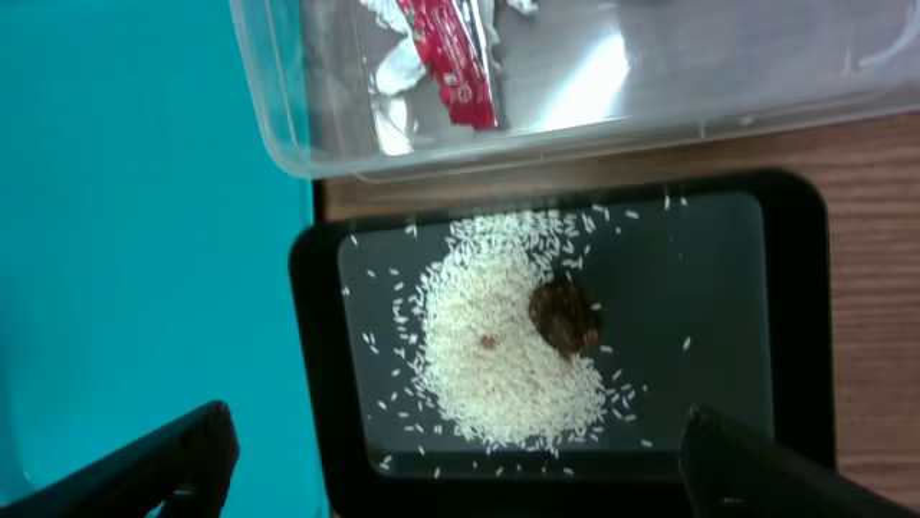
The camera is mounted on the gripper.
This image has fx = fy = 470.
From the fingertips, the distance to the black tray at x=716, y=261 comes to 8.5 in.
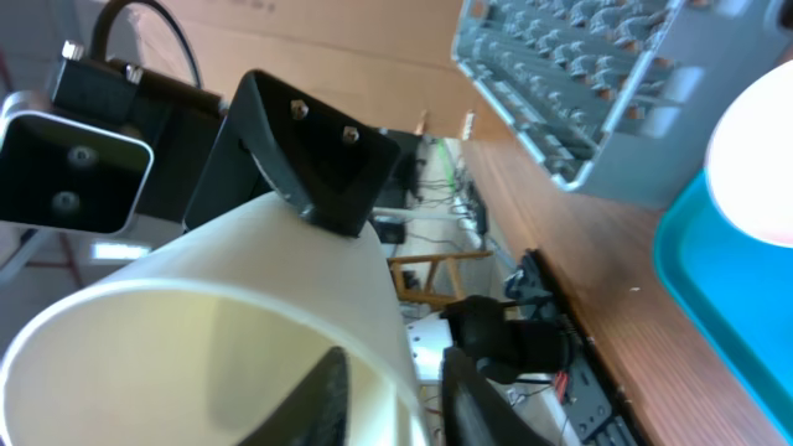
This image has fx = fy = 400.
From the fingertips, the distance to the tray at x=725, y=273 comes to 14.0 in.
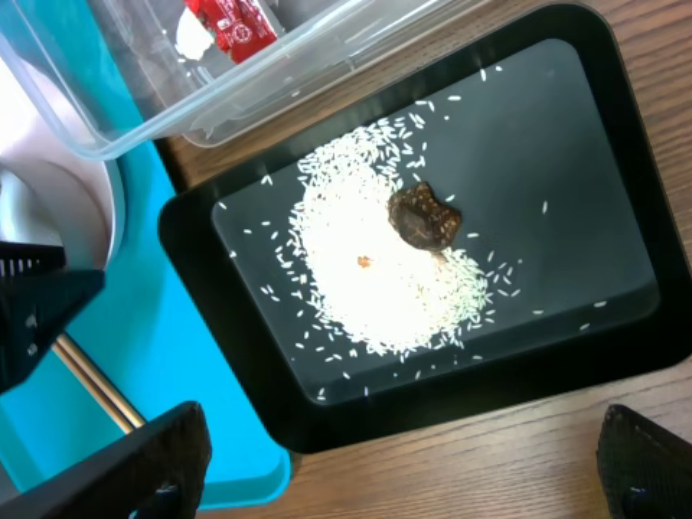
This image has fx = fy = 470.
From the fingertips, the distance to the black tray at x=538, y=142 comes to 8.0 in.
